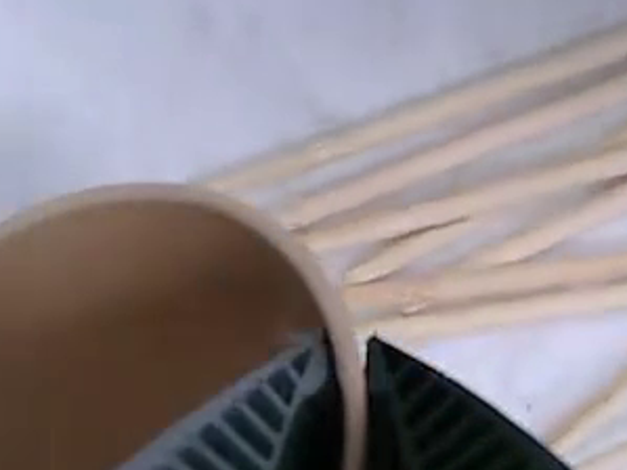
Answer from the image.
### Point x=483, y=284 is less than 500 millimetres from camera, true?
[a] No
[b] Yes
b

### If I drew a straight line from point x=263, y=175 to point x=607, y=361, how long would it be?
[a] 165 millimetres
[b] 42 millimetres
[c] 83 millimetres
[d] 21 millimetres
c

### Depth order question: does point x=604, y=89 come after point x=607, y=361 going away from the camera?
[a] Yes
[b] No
b

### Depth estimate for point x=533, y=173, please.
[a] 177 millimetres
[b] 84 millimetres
a

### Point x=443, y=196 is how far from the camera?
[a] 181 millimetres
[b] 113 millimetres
a

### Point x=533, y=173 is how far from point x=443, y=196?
18 millimetres

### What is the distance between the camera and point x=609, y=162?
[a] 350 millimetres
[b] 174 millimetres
b

